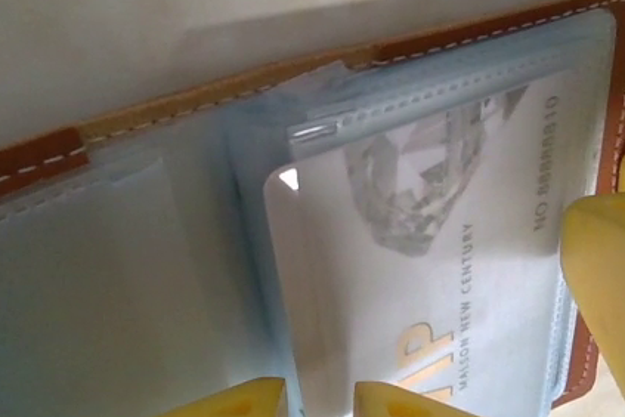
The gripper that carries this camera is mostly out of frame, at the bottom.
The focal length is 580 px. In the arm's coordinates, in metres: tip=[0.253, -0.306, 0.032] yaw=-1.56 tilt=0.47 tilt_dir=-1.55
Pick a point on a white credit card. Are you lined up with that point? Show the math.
White credit card: pixel (417, 231)
Going straight down, the gripper lands at: (319, 403)
Offset right in the image: about 0.017 m
Offset up in the image: about 0.028 m
Image right, in the arm's axes = (cos(yaw), sin(yaw)) = (cos(-1.56), sin(-1.56)) = (0.011, -1.000)
Image up, in the arm's axes = (-sin(yaw), cos(yaw)) = (1.000, 0.011)
Move = offset right * image right + offset up * image up = 0.017 * (0.011, -1.000) + 0.028 * (1.000, 0.011) = (0.028, -0.017) m
Target = tip + move = (0.253, -0.306) + (0.028, -0.017) = (0.281, -0.323) m
Distance to move = sqrt(0.028^2 + (-0.017)^2) = 0.033 m
Lined up (within 0.02 m)? 0.033 >= 0.02, so no
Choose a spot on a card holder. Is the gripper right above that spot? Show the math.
Card holder: pixel (58, 286)
Going straight down, the gripper lands at: (319, 403)
Offset right in the image: about -0.034 m
Offset up in the image: about 0.025 m
Image right, in the arm's axes = (cos(yaw), sin(yaw)) = (cos(-1.56), sin(-1.56)) = (0.011, -1.000)
Image up, in the arm's axes = (-sin(yaw), cos(yaw)) = (1.000, 0.011)
Move = offset right * image right + offset up * image up = -0.034 * (0.011, -1.000) + 0.025 * (1.000, 0.011) = (0.025, 0.034) m
Target = tip + move = (0.253, -0.306) + (0.025, 0.034) = (0.278, -0.272) m
Distance to move = sqrt(0.025^2 + 0.034^2) = 0.042 m
Lined up (within 0.02 m)? 0.042 >= 0.02, so no
